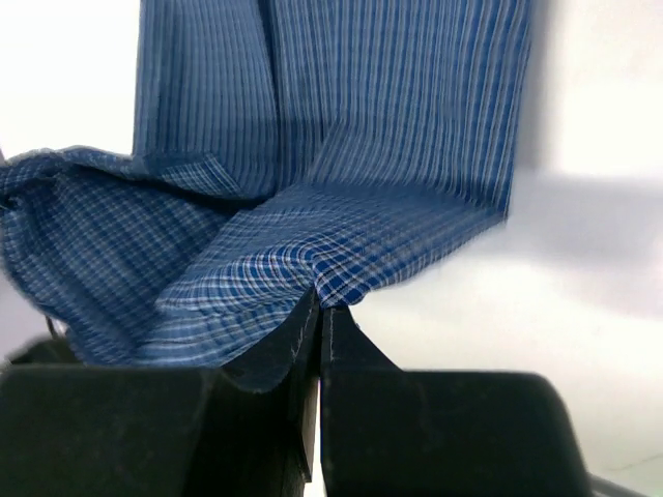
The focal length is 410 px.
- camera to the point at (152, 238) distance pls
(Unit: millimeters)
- 263 millimeters
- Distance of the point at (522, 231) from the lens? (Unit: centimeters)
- 23.8 centimeters
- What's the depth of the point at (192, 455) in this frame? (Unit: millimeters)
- 31 millimeters
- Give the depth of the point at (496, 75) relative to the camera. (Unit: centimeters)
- 20.4 centimeters
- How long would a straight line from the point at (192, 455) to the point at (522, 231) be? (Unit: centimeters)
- 24.0 centimeters
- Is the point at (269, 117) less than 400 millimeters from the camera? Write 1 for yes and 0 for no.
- 1
